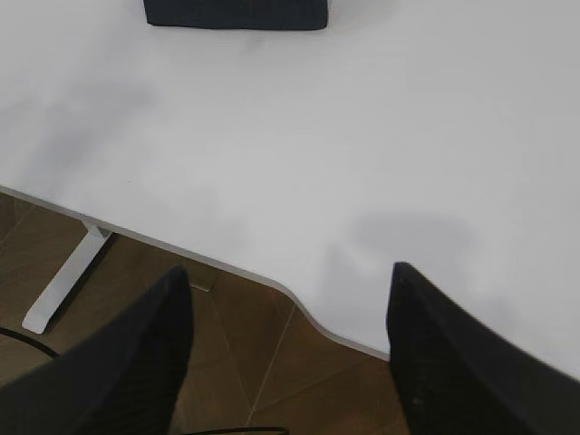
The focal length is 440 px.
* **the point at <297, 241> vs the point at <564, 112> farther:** the point at <564, 112>
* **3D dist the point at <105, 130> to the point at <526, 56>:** 494mm
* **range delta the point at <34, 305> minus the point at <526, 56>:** 585mm
